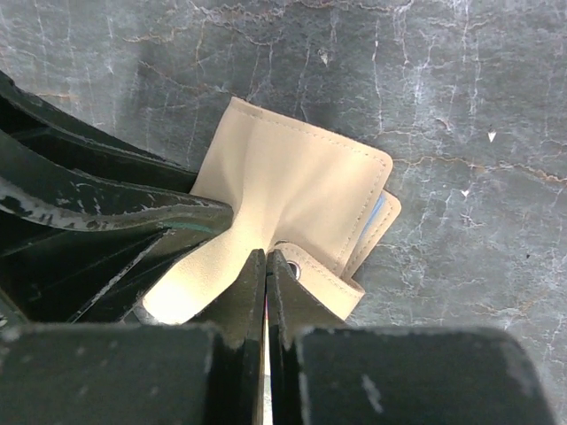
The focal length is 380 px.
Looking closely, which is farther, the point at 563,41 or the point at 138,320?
the point at 138,320

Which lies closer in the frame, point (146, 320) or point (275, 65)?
point (275, 65)

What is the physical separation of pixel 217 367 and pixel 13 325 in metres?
0.067

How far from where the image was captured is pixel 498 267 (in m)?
0.164

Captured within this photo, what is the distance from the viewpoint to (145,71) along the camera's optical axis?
16.2cm

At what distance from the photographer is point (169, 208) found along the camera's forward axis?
0.116m

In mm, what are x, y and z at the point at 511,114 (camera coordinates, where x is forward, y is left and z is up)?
(150, -88, 38)

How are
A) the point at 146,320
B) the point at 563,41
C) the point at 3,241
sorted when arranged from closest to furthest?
the point at 3,241 → the point at 563,41 → the point at 146,320

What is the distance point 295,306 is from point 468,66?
118mm

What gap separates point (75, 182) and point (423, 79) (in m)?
0.129

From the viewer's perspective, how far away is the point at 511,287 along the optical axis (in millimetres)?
165

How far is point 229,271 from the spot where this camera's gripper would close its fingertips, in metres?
0.028

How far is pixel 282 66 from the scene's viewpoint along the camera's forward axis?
0.510 ft

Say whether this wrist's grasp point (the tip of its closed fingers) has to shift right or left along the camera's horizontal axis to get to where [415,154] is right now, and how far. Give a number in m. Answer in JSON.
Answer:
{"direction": "right", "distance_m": 0.060}

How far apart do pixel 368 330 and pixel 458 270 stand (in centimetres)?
14.9

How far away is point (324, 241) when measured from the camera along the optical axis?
0.511 ft

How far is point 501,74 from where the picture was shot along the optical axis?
147mm

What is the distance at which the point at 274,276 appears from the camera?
0.367 ft

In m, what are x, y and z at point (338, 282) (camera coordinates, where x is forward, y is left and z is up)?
(0.157, -0.022, -0.028)

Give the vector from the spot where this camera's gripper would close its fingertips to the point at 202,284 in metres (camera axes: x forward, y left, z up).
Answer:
(0.024, 0.030, -0.016)

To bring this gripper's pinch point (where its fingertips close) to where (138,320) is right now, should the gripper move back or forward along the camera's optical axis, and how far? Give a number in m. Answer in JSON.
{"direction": "forward", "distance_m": 0.042}

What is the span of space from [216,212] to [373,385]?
11.8 cm

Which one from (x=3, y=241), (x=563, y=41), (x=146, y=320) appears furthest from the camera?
(x=146, y=320)

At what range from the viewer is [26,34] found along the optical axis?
0.541ft

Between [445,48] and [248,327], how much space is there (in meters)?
0.130

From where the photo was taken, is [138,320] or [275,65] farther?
[138,320]

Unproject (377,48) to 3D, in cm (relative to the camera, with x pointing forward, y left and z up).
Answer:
(15.0, -3.6, 6.4)
